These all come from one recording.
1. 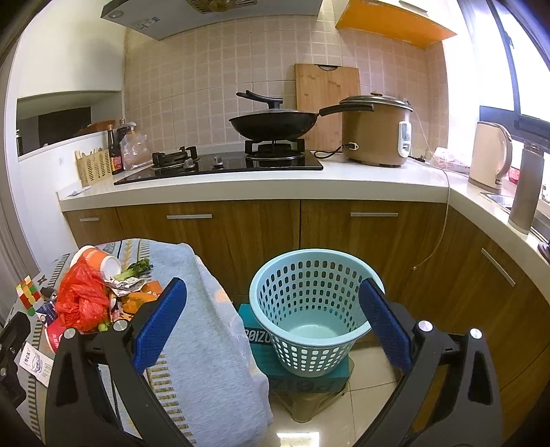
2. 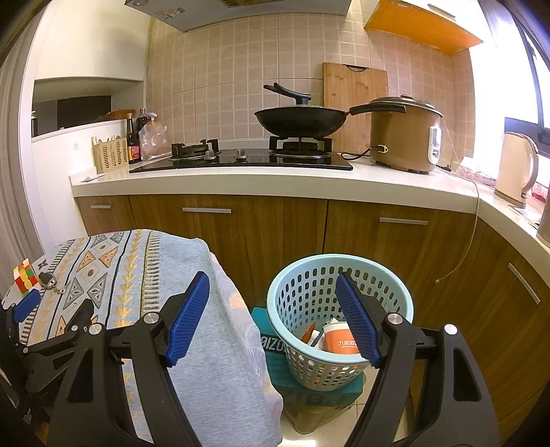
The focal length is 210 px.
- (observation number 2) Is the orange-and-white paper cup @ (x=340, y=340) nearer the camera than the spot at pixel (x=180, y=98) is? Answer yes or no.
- yes
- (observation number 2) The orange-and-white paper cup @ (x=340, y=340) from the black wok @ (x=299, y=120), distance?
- approximately 57.1 cm
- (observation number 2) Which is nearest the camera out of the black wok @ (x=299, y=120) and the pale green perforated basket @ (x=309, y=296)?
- the pale green perforated basket
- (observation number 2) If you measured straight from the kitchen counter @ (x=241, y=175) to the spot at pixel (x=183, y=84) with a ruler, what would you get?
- approximately 88.1 cm
